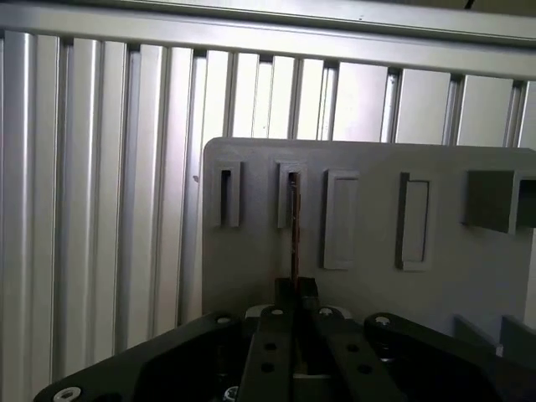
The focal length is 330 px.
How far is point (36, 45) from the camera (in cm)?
19.5
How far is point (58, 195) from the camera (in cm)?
20.5
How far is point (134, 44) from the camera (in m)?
0.198
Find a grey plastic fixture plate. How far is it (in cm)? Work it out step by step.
Location: (388, 246)
Endpoints: (364, 317), (370, 143)
Size in pixels = sqrt((370 - 364)^2 + (317 - 143)^2) = 174 px
Actual size: about 10.8 cm
Depth = focal length * actual size / size in pixels = 330 * 10.8 / 174 = 20.5 cm
